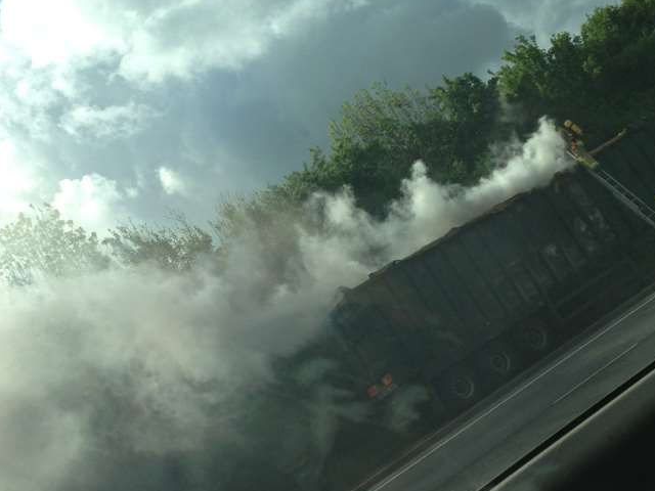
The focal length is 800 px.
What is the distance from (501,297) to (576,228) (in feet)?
8.63

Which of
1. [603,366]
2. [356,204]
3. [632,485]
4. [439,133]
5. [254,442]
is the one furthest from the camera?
[439,133]

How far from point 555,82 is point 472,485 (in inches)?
1240

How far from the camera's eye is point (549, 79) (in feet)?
121

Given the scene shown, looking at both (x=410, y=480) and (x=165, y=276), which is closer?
(x=410, y=480)

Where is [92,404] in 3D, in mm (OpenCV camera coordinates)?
(-4884, 3315, 16866)

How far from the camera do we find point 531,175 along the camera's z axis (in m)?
18.4

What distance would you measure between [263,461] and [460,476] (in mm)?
7470

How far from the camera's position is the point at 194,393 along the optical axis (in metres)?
16.2

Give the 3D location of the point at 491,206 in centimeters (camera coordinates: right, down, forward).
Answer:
(378, -91, 1834)

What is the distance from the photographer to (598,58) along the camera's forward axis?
119 feet

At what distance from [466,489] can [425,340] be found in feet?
27.8

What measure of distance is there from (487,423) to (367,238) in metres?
8.22

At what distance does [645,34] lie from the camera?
1418 inches

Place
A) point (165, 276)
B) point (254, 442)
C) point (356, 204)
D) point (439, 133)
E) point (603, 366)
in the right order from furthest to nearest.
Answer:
point (439, 133), point (356, 204), point (165, 276), point (254, 442), point (603, 366)

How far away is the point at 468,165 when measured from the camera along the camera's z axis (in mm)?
34599

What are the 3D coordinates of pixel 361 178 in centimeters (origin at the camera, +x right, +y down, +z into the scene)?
(148, -289, 3459)

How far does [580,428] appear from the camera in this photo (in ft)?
6.08

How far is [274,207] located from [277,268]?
1835 centimetres

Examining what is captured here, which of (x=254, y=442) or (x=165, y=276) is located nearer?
(x=254, y=442)

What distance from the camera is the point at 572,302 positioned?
1797 cm

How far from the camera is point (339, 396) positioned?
16.0 metres

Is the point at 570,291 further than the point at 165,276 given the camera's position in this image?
No
